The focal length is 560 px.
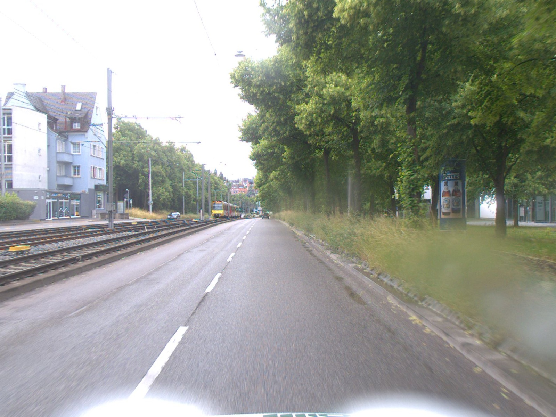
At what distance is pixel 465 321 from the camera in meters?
6.94

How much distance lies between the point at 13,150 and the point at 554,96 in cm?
6298

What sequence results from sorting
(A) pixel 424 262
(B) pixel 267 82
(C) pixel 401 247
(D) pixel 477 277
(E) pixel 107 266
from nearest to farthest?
1. (D) pixel 477 277
2. (A) pixel 424 262
3. (C) pixel 401 247
4. (E) pixel 107 266
5. (B) pixel 267 82

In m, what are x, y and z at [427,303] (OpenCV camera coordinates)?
(2.21, 1.33, 8.28)

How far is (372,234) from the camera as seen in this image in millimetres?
13834

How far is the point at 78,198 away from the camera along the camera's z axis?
74.2 metres

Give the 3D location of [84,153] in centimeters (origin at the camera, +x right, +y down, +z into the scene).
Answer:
(-2721, -733, 7878)

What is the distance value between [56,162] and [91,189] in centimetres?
636

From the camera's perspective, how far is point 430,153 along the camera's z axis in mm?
27538

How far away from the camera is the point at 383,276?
38.1ft

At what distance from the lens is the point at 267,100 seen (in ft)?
75.3

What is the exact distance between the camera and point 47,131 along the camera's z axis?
72276 millimetres

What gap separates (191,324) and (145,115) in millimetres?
34129

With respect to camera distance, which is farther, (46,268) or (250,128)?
(250,128)

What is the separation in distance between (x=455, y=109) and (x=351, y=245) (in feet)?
29.1

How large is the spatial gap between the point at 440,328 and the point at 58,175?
75950mm

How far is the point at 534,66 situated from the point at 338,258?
8142mm

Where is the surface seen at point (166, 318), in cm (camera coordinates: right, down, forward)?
(-150, 141, 754)

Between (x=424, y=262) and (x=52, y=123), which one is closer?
(x=424, y=262)

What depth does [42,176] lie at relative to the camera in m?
70.6

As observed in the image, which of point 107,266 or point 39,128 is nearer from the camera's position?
point 107,266

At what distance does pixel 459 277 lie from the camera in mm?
8246

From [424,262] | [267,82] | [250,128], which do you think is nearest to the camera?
[424,262]
